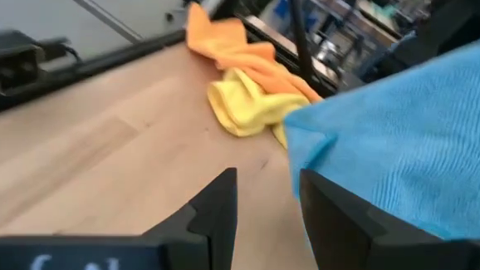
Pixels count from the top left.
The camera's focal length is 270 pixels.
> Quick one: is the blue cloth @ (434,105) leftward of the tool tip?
No
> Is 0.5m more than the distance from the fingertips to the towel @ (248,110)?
Yes
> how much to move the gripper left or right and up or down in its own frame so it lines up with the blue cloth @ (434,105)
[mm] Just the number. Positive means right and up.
(99, 21)
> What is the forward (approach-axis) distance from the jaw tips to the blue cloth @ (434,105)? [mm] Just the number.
49
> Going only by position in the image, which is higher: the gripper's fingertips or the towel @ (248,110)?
The towel @ (248,110)
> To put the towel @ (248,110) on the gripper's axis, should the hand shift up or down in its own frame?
down
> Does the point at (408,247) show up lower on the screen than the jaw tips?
Yes
